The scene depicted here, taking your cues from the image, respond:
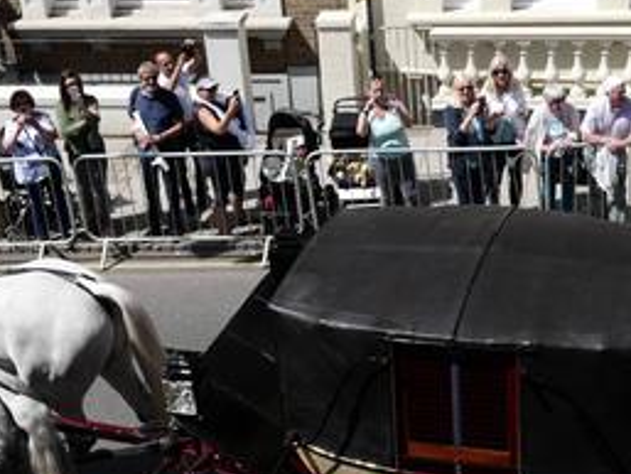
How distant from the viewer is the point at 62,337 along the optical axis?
21.8 feet

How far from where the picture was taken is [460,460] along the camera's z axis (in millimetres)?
5053

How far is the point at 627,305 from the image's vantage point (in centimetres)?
495

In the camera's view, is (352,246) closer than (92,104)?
Yes

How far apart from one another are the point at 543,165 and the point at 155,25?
21.6ft

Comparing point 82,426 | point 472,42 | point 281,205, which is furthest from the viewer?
point 472,42

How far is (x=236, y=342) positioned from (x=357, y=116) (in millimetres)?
5885

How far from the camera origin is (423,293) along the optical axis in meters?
5.09

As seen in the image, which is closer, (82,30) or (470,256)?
(470,256)

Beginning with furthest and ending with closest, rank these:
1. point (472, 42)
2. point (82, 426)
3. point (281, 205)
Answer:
point (472, 42) > point (281, 205) > point (82, 426)

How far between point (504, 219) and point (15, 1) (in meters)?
11.3

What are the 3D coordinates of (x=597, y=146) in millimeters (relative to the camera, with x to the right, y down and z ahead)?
(2406, -774, 10031)

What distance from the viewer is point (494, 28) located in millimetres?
13931

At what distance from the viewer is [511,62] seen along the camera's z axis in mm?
14107

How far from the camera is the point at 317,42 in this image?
14.2 meters

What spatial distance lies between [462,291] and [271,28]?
987cm

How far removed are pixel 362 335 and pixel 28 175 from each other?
21.2 feet

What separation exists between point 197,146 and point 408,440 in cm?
637

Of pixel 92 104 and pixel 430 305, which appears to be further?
pixel 92 104

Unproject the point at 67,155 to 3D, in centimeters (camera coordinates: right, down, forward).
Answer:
(-229, -75, 1122)

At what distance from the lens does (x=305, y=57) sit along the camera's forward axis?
14729 millimetres

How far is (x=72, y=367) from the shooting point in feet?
22.0

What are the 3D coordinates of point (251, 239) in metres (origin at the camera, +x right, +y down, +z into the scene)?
(-0.57, 0.02, 10.74)
